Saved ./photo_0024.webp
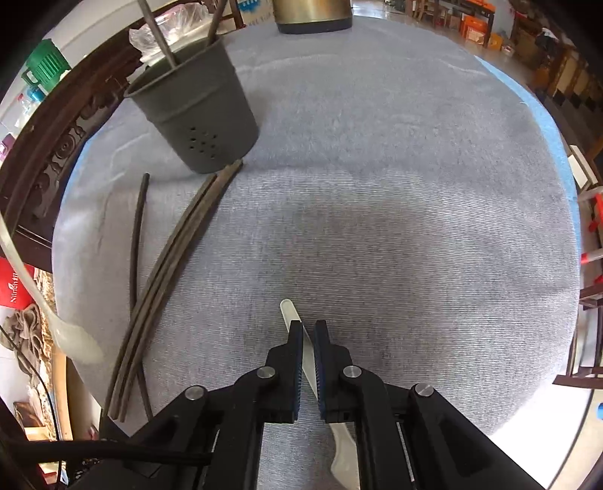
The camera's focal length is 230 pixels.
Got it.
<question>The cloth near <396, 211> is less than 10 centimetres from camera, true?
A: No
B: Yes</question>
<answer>A: No</answer>
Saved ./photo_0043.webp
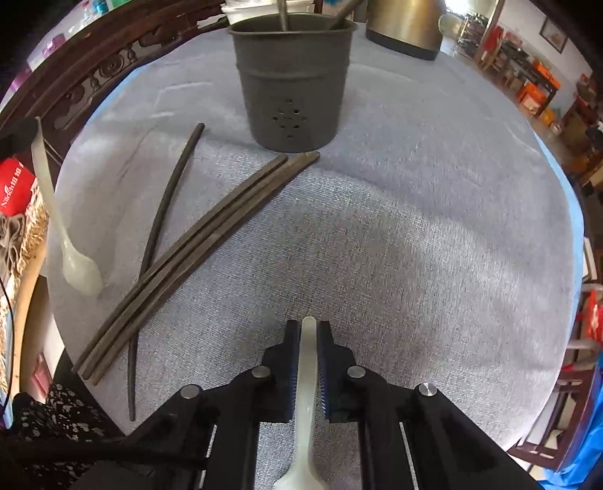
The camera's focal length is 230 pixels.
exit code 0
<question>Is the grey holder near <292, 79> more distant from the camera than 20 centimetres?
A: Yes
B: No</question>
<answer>B: No</answer>
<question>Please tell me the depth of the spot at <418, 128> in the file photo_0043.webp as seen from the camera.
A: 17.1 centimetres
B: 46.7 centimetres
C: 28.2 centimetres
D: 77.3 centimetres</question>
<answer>A: 17.1 centimetres</answer>
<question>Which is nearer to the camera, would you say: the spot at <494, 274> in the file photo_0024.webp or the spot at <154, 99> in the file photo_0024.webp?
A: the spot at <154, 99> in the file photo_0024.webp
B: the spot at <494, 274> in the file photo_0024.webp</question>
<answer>A: the spot at <154, 99> in the file photo_0024.webp</answer>
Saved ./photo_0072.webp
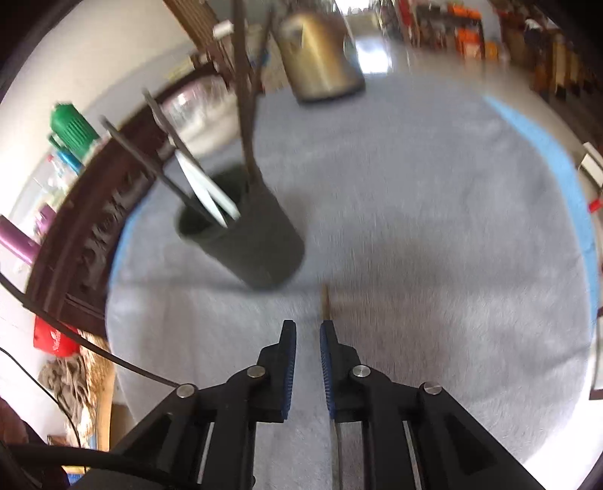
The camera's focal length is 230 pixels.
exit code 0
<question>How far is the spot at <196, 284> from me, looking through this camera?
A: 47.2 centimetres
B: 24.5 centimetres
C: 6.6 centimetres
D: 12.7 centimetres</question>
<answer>B: 24.5 centimetres</answer>
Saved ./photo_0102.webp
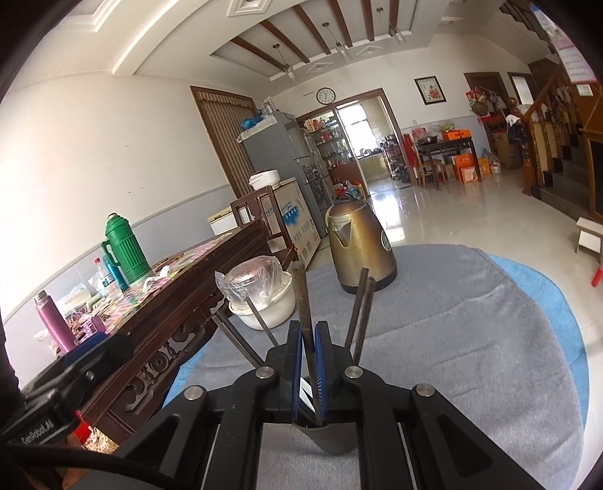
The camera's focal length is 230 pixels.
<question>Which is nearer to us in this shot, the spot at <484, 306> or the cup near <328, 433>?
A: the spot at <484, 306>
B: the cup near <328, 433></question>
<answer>B: the cup near <328, 433></answer>
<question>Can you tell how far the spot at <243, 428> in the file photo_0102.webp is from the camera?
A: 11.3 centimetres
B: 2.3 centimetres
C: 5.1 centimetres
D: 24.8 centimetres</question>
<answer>C: 5.1 centimetres</answer>
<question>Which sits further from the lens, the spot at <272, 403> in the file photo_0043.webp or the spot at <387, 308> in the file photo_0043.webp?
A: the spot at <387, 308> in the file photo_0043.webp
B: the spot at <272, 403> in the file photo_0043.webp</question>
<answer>A: the spot at <387, 308> in the file photo_0043.webp</answer>
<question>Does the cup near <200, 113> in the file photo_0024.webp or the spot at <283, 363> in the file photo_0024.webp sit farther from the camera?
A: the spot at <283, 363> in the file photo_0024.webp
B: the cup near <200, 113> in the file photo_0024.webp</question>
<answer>B: the cup near <200, 113> in the file photo_0024.webp</answer>
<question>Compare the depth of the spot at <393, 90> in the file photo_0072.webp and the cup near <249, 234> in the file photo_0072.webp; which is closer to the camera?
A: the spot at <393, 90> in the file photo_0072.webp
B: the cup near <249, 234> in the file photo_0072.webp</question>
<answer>B: the cup near <249, 234> in the file photo_0072.webp</answer>
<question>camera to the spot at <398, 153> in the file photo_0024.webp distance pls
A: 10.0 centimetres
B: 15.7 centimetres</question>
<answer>B: 15.7 centimetres</answer>
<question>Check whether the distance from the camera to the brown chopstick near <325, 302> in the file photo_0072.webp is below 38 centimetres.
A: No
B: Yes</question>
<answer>B: Yes</answer>
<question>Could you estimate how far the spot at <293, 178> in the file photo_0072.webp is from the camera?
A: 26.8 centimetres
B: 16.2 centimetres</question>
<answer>A: 26.8 centimetres</answer>
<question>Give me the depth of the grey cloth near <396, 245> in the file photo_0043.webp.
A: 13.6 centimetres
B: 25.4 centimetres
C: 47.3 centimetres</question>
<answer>A: 13.6 centimetres</answer>
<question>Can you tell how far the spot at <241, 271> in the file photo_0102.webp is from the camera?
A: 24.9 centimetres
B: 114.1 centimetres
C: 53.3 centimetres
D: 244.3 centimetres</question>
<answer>C: 53.3 centimetres</answer>
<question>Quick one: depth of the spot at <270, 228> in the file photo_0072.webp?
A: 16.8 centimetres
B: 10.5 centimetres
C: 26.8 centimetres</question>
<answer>A: 16.8 centimetres</answer>
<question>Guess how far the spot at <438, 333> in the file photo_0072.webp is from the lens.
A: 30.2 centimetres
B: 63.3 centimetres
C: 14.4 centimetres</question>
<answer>C: 14.4 centimetres</answer>
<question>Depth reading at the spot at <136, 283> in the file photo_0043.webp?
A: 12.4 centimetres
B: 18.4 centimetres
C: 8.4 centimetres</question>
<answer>A: 12.4 centimetres</answer>
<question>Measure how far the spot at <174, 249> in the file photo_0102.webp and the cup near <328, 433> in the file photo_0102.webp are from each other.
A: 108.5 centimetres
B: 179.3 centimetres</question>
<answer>B: 179.3 centimetres</answer>
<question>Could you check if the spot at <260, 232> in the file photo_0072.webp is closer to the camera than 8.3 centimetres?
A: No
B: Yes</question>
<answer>A: No</answer>
